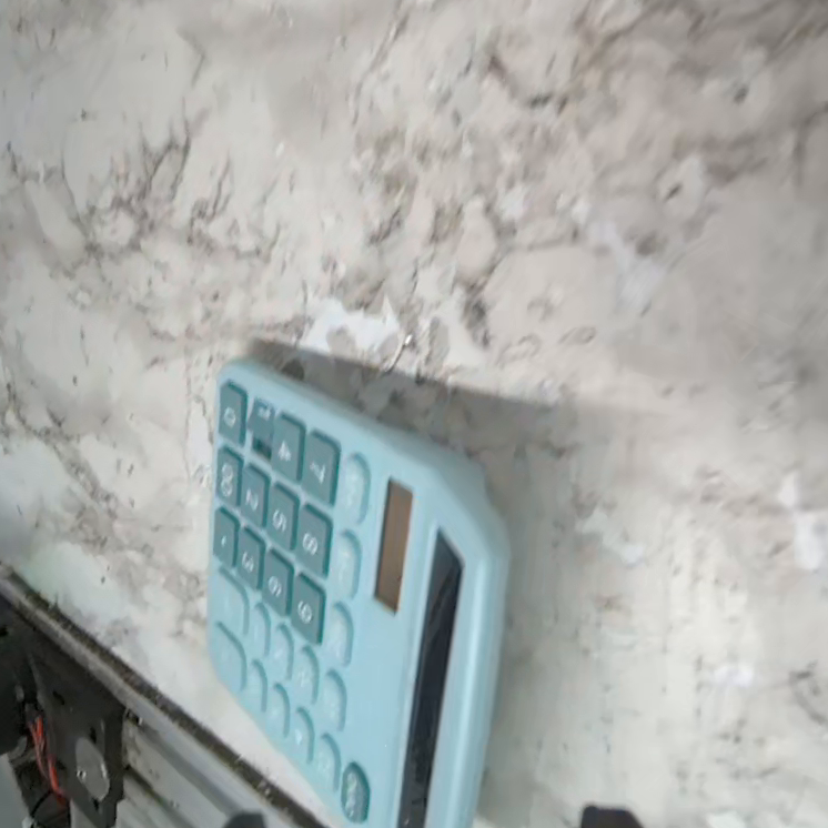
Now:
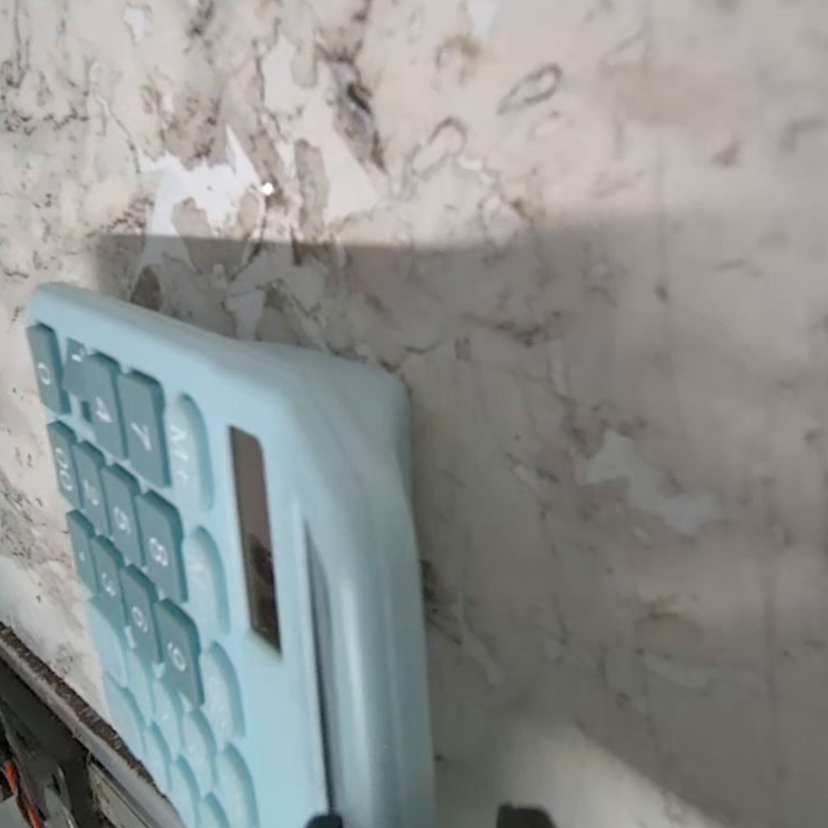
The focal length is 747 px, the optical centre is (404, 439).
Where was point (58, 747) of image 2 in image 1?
[98, 704]
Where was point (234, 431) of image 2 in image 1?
[392, 481]
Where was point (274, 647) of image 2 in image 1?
[392, 608]
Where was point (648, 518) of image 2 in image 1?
[611, 554]
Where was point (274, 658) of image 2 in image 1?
[390, 615]
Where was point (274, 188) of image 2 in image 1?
[411, 339]
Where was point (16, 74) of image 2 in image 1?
[209, 212]
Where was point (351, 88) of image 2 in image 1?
[475, 304]
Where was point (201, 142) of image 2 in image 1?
[362, 299]
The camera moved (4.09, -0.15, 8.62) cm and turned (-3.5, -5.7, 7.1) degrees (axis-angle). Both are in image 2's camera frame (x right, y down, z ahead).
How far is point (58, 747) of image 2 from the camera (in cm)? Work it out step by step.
Match in image 1: (98, 704)
Lens distortion: small, but non-square pixels can throw off triangulation
Depth ≈ 29.1 cm
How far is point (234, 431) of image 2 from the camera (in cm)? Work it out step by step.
Match in image 1: (392, 481)
Lens distortion: small
With the camera's turn undone = (392, 481) rotated by (3.5, 5.7, -7.1) degrees = (469, 432)
Parallax in x = 469 − 234 = 235 px
Pixels from centre = 469 − 404 = 65 px
Depth = (focal length × move right − pixels from centre × move ahead) ÷ parallax = (747 × 4.09 − 65 × 8.62) ÷ 235 = (3055.23 − 560.3) ÷ 235 = 2494.93 ÷ 235 = 10.6 cm
